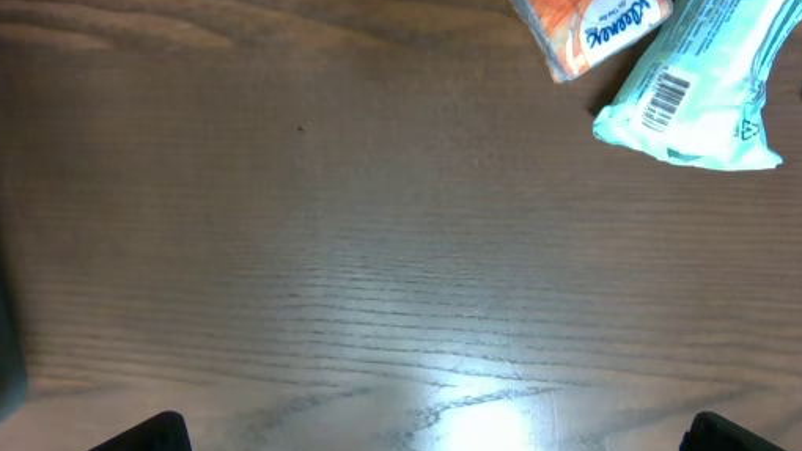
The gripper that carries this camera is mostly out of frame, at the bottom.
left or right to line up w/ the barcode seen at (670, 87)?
Going by the photo, right.
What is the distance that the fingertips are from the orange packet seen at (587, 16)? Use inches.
It's 7.4 inches.
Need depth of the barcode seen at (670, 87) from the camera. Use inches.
About 8.5 inches.
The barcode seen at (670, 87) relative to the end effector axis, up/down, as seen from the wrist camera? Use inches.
It's 1.8 inches up.
